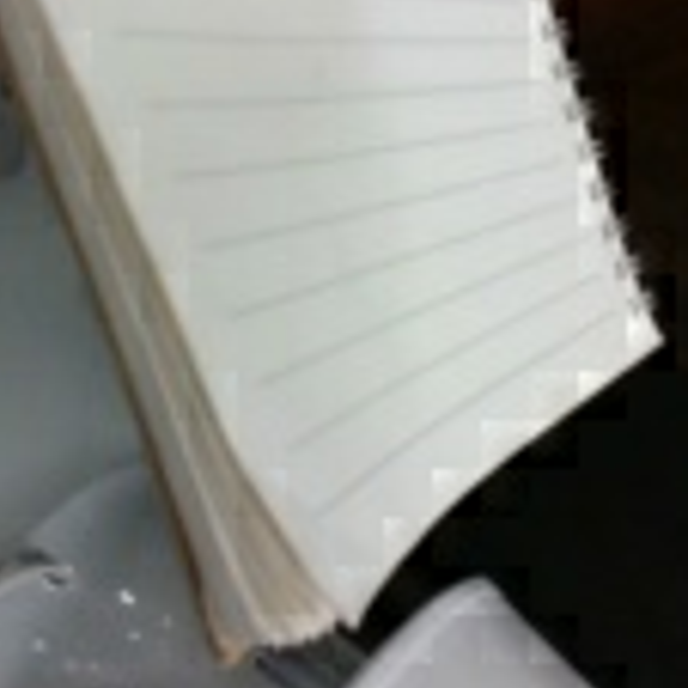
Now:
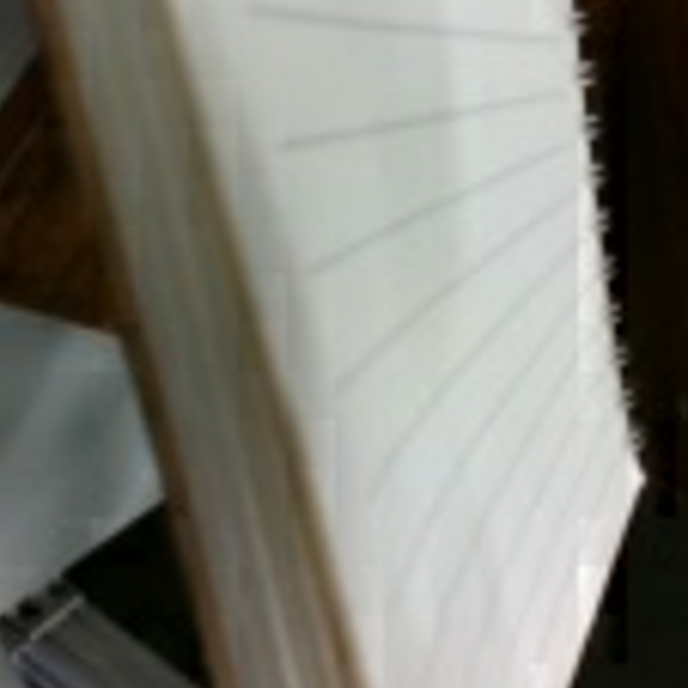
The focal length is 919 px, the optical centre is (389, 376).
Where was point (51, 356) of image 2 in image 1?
hidden
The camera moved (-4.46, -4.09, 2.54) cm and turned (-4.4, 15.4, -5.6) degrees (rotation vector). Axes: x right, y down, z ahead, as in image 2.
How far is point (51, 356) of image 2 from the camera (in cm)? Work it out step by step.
Match in image 1: hidden, so can't triangulate
Depth by eye: about 35.4 cm
